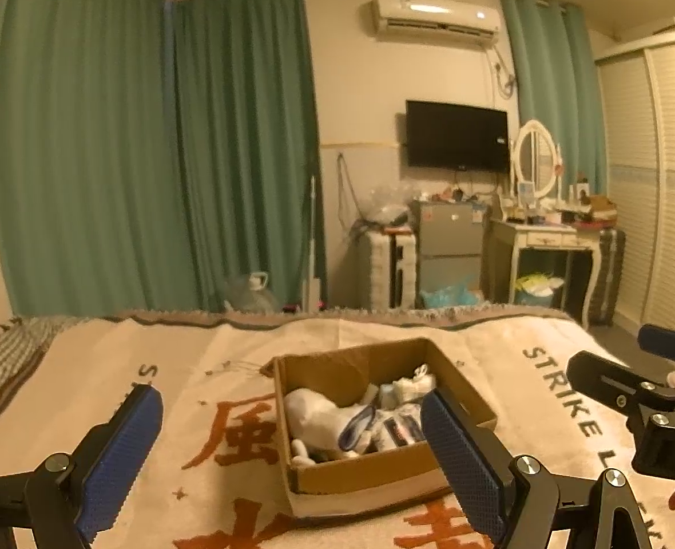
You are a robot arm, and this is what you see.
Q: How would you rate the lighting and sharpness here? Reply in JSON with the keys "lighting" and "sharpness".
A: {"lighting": "warm and somewhat dim indoor light", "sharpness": "slightly soft"}
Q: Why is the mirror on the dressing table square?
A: It isn't square; it's oval.
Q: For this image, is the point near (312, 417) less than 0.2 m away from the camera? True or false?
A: false
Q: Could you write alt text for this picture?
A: Robot gripper fingers frame an open carton of assorted items on a patterned blanket in a bedroom.
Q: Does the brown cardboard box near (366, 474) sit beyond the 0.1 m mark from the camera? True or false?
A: true
